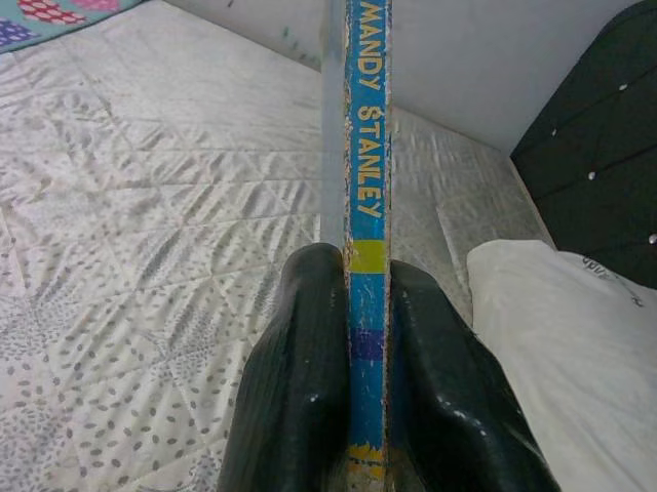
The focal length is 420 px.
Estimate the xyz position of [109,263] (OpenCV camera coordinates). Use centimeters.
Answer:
(-26.4, 2.0, 49.6)

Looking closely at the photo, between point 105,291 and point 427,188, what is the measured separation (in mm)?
718

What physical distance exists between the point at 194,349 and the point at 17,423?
0.160m

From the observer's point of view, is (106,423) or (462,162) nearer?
(106,423)

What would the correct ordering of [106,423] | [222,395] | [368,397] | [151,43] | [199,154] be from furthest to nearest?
[151,43]
[199,154]
[222,395]
[106,423]
[368,397]

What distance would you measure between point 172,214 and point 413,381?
588 mm

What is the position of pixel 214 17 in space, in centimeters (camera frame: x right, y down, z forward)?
(-35.2, -68.7, 124.4)

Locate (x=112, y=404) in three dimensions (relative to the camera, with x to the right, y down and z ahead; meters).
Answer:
(-0.204, 0.147, 0.388)

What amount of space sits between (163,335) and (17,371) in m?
0.128

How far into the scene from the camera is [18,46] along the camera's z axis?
0.764 meters

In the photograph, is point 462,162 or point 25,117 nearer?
point 25,117

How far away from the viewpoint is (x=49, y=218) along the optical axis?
0.513 m

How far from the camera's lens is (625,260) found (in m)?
0.799

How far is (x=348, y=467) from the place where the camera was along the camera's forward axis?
67 millimetres

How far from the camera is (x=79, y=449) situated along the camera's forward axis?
354mm

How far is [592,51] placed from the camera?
43.75 inches

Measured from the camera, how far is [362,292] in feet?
0.233

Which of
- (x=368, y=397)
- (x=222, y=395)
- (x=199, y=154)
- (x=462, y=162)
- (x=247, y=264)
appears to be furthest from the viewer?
(x=462, y=162)

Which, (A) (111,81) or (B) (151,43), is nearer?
(A) (111,81)

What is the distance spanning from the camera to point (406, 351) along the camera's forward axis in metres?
0.066

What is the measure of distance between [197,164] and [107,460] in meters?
0.473

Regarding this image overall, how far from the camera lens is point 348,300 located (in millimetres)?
72

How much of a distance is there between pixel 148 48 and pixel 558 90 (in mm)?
1099
